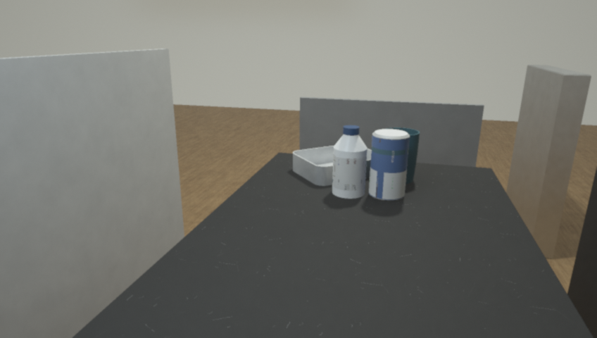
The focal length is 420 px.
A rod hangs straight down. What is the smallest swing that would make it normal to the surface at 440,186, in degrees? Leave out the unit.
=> 0
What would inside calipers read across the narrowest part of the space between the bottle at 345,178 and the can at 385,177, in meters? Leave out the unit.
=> 0.008
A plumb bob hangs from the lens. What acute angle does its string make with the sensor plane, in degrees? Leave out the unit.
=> 18
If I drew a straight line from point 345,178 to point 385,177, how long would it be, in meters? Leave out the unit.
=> 0.072
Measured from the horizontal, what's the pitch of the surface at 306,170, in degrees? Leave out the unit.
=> 90
